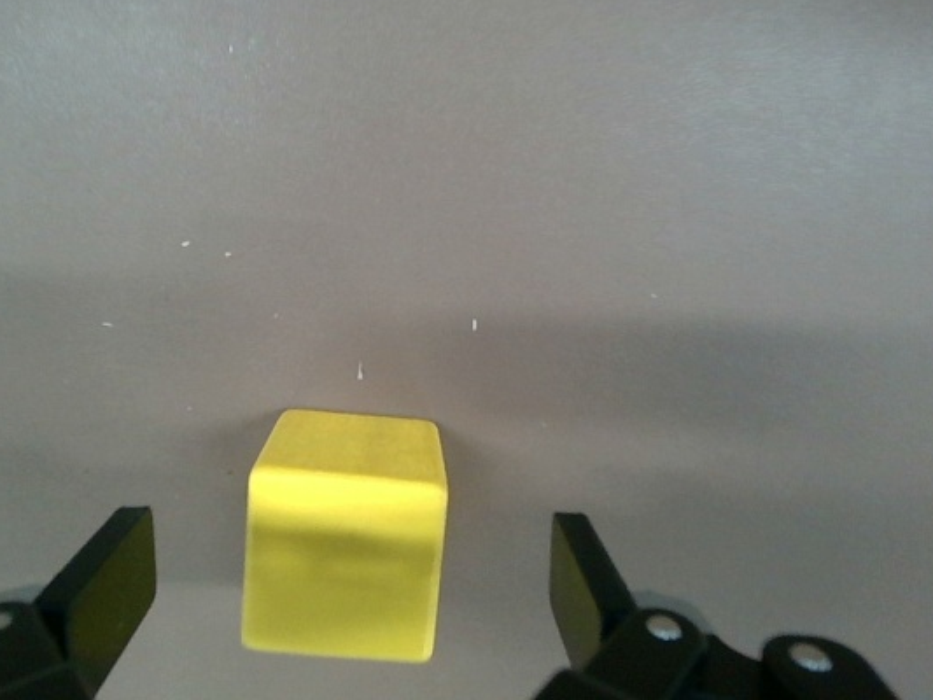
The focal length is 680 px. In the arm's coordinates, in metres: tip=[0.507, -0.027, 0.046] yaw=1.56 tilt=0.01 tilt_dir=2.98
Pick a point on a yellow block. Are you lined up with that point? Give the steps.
Yellow block: at (349, 536)
Going straight down, the gripper lands at: (358, 529)
Offset right in the picture ≈ -0.003 m
Offset up in the picture ≈ -0.001 m
Picture right, in the arm's axes = (cos(yaw), sin(yaw)) = (cos(1.56), sin(1.56)) = (0.011, 1.000)
Picture up, in the arm's axes = (-sin(yaw), cos(yaw)) = (-1.000, 0.011)
Move = offset right * picture right + offset up * picture up = -0.003 * (0.011, 1.000) + (-0.001) * (-1.000, 0.011) = (0.001, -0.003) m
New position = tip + move = (0.507, -0.027) + (0.001, -0.003) = (0.508, -0.030) m
Distance to move = sqrt(0.001^2 + (-0.003)^2) = 0.003 m
Lined up (within 0.02 m)? 0.003 < 0.02, so yes
